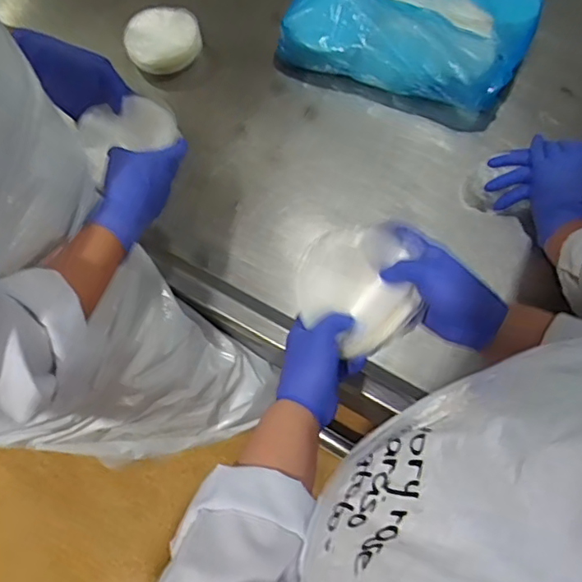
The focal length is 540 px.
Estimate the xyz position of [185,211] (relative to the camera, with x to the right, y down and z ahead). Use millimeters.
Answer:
(-155, -116, 780)

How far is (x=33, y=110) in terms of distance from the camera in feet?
1.531

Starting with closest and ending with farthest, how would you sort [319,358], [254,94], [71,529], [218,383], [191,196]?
[319,358] < [218,383] < [191,196] < [254,94] < [71,529]

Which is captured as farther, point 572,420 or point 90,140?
point 90,140

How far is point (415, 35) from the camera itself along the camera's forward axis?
82.9 centimetres

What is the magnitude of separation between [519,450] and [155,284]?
0.583 m

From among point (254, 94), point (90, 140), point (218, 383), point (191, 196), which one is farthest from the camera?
point (254, 94)

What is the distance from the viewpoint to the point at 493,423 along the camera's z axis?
0.211 meters

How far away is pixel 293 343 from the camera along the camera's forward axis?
54.3cm

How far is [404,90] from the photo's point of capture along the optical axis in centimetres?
86.4

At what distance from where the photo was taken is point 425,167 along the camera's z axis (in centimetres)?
82.7

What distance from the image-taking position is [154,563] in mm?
1327

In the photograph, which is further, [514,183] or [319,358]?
[514,183]

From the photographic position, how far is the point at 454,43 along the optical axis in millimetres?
807

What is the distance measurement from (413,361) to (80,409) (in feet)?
1.338

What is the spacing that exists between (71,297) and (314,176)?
47.5 cm

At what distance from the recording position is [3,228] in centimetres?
45.6

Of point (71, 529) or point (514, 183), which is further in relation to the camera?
point (71, 529)

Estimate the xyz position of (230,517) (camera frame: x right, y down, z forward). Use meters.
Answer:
(-0.043, 0.160, 0.387)

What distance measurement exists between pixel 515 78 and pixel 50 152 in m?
0.705

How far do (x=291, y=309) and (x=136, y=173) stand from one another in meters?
0.283

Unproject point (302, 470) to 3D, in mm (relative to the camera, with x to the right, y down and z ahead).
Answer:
(8, 146, 449)

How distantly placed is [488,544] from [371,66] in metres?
0.794
